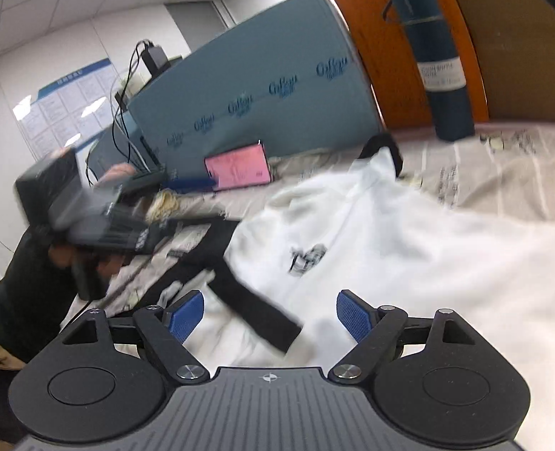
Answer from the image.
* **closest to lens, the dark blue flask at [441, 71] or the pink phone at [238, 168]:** The dark blue flask.
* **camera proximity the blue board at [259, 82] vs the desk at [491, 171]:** The desk.
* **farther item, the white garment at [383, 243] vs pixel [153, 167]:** Pixel [153, 167].
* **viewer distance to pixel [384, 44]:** 323 mm.
